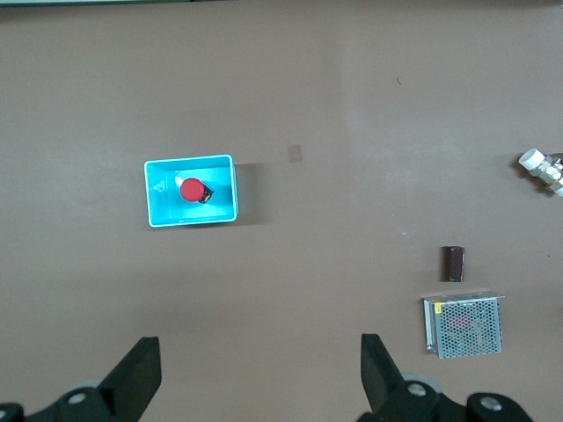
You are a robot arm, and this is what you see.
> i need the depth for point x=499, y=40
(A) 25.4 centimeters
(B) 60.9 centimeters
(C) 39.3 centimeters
B
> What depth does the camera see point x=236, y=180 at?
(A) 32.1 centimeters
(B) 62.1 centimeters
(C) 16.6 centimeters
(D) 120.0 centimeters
B
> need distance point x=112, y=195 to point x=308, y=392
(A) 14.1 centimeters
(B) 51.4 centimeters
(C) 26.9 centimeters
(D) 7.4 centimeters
B
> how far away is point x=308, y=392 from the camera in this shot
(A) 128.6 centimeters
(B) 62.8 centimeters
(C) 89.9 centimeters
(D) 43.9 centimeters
B
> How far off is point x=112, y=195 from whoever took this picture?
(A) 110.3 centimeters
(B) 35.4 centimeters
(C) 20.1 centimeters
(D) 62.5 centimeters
D
